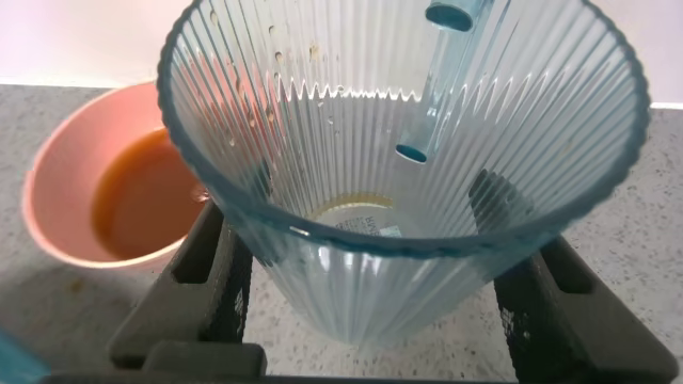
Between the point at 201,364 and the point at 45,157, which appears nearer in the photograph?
the point at 201,364

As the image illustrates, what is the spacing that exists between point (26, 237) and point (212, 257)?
296mm

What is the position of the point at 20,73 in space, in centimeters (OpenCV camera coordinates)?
(-32.4, -12.5, 35.0)

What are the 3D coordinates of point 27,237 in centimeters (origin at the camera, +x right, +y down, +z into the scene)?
(-25.4, 3.4, 27.9)

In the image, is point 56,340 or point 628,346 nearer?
point 628,346

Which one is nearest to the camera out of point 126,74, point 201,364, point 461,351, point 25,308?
point 201,364

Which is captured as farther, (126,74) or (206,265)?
(126,74)

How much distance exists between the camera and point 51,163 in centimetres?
23.3

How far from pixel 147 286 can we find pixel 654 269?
36.5 centimetres

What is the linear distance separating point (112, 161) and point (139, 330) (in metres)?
0.25

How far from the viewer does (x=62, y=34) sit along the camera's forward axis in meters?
0.30

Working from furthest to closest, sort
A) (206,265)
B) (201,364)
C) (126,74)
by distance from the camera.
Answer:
(126,74) → (206,265) → (201,364)

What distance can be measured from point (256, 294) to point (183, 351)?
195 mm

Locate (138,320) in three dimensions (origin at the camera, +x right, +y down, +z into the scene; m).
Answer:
(-0.040, 0.025, 0.069)

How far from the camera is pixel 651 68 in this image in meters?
0.27

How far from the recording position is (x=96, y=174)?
0.26 meters

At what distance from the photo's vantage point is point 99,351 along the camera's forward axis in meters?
0.24

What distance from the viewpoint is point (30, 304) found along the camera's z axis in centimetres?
25.3

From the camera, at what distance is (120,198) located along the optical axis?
0.890 feet

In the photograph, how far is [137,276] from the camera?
0.856 feet

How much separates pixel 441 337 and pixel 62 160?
0.29m

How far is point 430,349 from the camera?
0.740 feet

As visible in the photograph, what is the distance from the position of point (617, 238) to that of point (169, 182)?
13.71 inches
